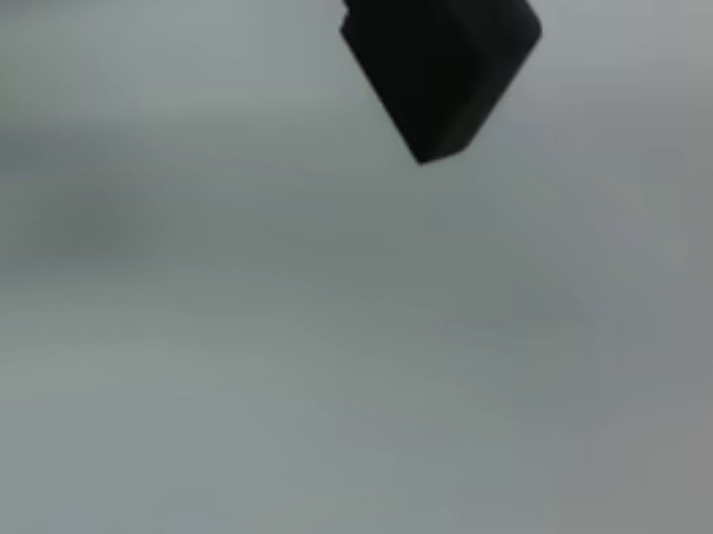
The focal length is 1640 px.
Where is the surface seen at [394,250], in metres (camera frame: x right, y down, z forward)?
(0.006, -0.003, 0.260)

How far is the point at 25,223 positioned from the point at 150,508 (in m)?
0.056

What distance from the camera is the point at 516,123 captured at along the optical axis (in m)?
0.276

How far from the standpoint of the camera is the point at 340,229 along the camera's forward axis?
0.262 meters

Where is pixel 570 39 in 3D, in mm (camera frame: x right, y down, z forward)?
(36, -39, 287)

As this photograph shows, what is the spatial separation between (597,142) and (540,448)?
5.9cm

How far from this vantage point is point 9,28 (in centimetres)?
28.5

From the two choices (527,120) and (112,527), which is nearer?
(112,527)

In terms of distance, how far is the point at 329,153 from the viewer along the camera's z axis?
0.888ft

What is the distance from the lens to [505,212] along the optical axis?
26.5 cm

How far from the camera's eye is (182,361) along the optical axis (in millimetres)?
246

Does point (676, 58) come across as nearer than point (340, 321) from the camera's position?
No

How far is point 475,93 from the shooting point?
167 millimetres

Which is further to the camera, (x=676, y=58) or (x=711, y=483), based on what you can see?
(x=676, y=58)

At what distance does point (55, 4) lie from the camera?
0.947ft

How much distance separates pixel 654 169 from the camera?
0.890 feet

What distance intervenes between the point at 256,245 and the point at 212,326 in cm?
1.7

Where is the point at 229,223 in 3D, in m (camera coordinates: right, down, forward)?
(-0.020, -0.007, 0.262)

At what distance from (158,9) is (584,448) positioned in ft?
0.359

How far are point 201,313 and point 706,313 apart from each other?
0.249ft
